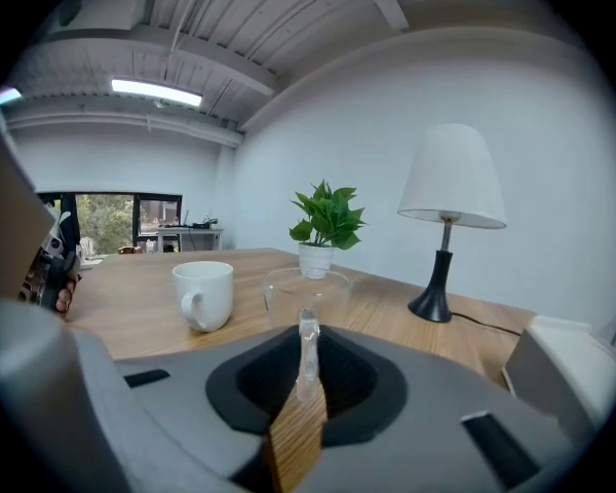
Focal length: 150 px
mug (x, y)	(204,293)
straight-line distance the spot at (275,199) to the spot at (297,198)	0.4 meters.
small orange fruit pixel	No small orange fruit in this image.
